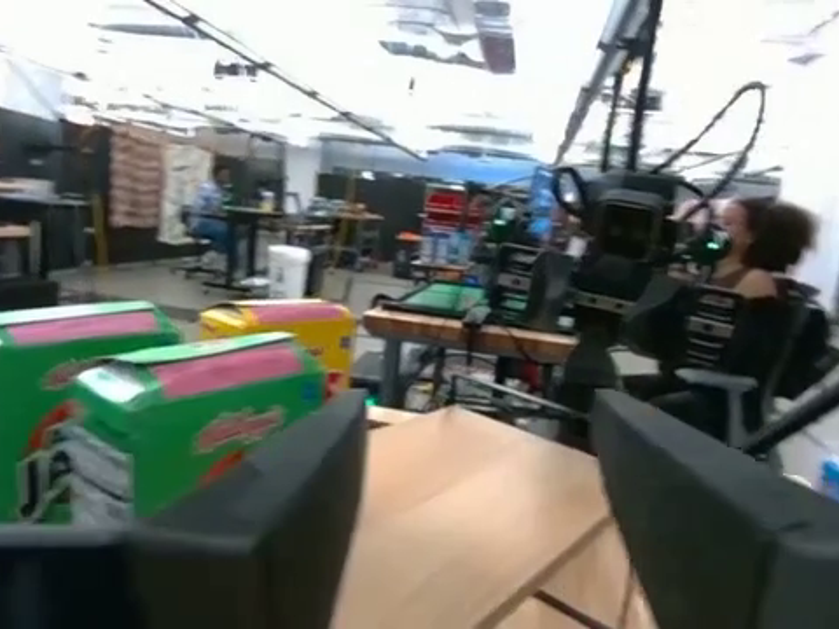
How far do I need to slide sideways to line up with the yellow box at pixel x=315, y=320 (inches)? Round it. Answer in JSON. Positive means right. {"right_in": -3}
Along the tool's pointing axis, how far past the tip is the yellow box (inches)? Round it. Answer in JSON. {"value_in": 8}
